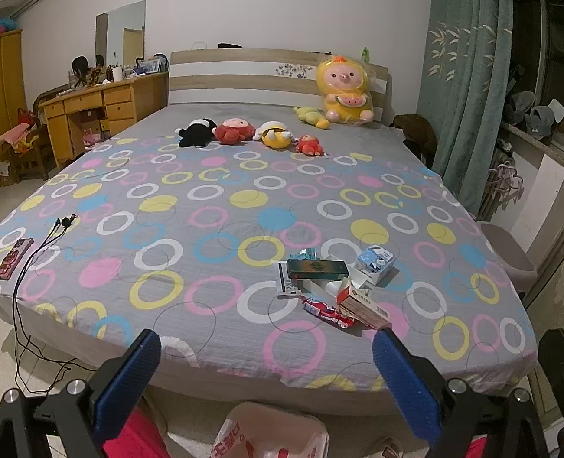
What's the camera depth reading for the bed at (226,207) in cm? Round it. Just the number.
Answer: 72
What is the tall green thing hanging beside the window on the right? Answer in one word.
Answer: Curtain
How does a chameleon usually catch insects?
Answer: It shoots out its long, sticky tongue to grab them.
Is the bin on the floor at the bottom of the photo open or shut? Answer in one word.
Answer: Open
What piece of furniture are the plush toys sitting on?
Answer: The bed
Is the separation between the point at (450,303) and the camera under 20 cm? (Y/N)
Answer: N
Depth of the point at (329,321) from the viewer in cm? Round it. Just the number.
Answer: 44
